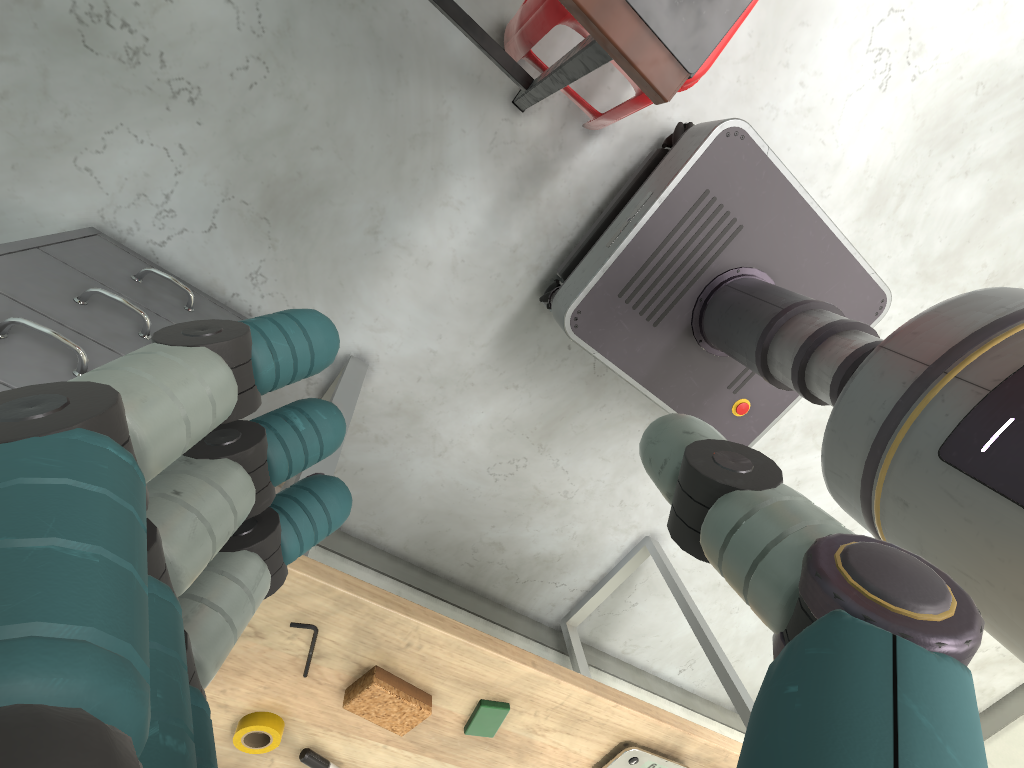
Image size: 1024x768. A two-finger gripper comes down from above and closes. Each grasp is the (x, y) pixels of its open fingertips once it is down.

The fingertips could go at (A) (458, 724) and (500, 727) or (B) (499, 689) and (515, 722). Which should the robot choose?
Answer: A

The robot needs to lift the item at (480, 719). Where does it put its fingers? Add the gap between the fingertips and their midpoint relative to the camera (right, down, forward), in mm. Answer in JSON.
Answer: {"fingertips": [[464, 705], [506, 723]], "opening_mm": 86, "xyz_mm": [-40, 507, 754]}

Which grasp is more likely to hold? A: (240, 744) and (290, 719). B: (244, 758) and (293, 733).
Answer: A

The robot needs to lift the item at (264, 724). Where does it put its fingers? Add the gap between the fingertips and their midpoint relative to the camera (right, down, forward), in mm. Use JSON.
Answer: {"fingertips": [[229, 725], [291, 730]], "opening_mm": 82, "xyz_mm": [-353, 483, 692]}

